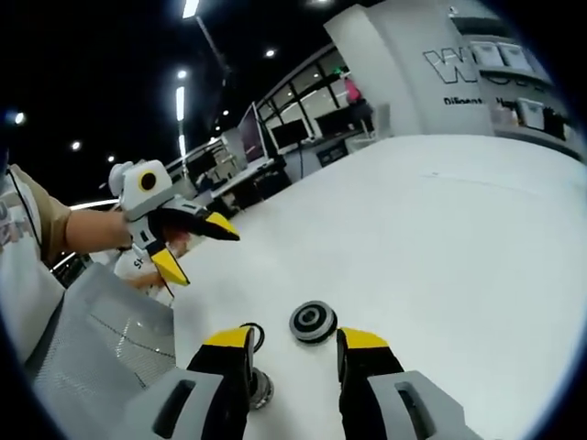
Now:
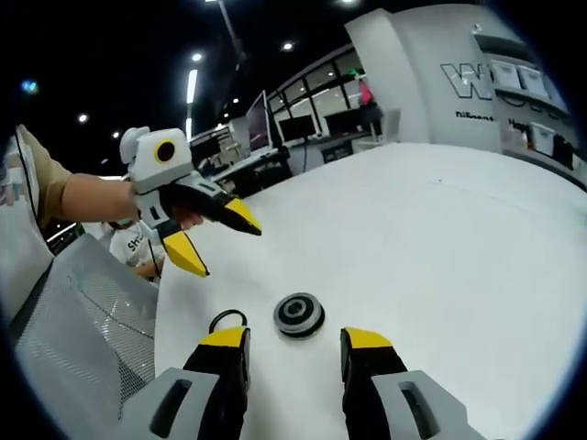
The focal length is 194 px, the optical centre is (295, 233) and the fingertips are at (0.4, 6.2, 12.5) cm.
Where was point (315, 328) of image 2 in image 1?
[328, 333]
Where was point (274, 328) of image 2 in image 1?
[291, 336]
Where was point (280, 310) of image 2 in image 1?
[295, 319]
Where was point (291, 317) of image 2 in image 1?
[305, 325]
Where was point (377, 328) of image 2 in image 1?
[373, 329]
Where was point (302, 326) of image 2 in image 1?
[316, 333]
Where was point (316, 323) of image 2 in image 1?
[330, 328]
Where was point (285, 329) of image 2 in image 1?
[301, 337]
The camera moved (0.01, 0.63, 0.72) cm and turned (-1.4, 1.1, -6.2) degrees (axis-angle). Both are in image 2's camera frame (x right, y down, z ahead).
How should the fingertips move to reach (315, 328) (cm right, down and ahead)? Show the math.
In image 1: (328, 333)
Lens distortion: small
With the camera's turn undone = (328, 333) rotated by (1.4, -1.1, 6.2) degrees = (313, 330)
Parallax in x = 313 − 315 = -2 px, too small to triangulate
Estimated depth ≈ 14.4 cm
Right of the camera ≈ 1.6 cm
Down from the camera ≈ 7.7 cm
From the fingertips = (right, down, depth) − fingertips = (1.6, 7.7, 14.4) − (0.4, 6.2, 12.5) = (1.2, 1.5, 1.9) cm
Between the fingers? no
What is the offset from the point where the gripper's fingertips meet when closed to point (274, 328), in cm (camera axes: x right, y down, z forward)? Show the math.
In image 1: (291, 336)
Lens distortion: small
With the camera's turn undone = (291, 336) rotated by (1.4, -1.1, 6.2) degrees = (277, 329)
Parallax in x = 277 − 274 = 3 px, too small to triangulate
Estimated depth ≈ 16.5 cm
Right of the camera ≈ -2.0 cm
Down from the camera ≈ 8.9 cm
From the fingertips = (right, down, depth) − fingertips = (-2.0, 8.9, 16.5) − (0.4, 6.2, 12.5) = (-2.4, 2.7, 4.0) cm
Between the fingers? no
